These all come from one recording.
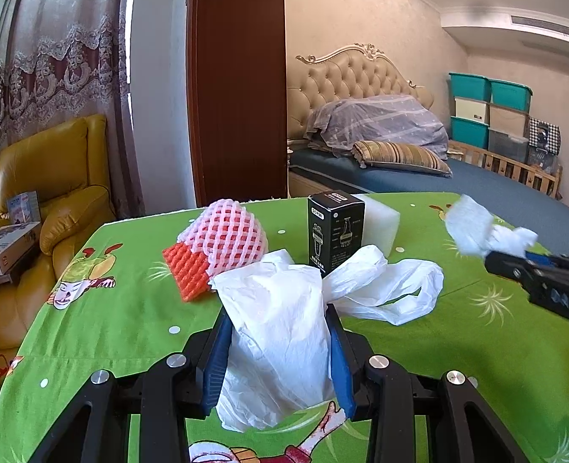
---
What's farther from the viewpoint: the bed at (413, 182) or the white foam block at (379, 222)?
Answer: the bed
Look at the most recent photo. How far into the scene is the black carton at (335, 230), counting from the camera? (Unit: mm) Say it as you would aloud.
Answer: two hundred twenty-six millimetres
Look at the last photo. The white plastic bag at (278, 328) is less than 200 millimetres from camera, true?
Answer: yes
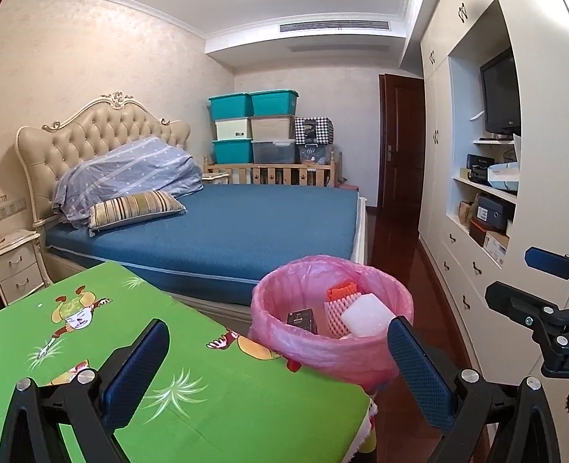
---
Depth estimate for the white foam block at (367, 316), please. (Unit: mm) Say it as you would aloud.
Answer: three hundred fifty-three millimetres
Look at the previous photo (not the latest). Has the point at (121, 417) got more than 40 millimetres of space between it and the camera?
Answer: yes
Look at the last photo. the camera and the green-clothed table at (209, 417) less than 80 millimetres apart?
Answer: no
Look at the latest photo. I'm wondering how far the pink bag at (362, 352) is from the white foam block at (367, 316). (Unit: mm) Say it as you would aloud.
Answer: ninety-eight millimetres
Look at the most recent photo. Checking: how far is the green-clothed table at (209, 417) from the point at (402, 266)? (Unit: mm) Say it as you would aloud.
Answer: two thousand two hundred ninety-six millimetres
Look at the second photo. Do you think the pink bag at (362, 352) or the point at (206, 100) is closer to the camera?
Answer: the pink bag at (362, 352)
